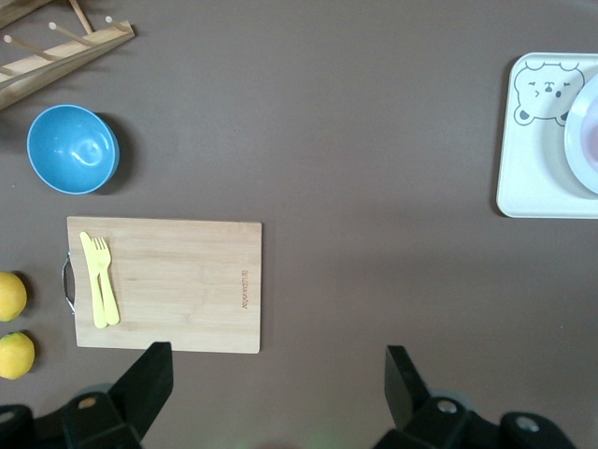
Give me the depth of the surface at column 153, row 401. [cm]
The camera is 13.2cm from the surface at column 153, row 401.
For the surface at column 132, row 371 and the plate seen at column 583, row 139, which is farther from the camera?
The plate seen at column 583, row 139, by depth.
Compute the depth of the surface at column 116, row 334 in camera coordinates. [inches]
It's about 25.3in away.
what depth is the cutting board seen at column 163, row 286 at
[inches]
About 24.7in.
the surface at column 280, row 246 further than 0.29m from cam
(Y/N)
Y.
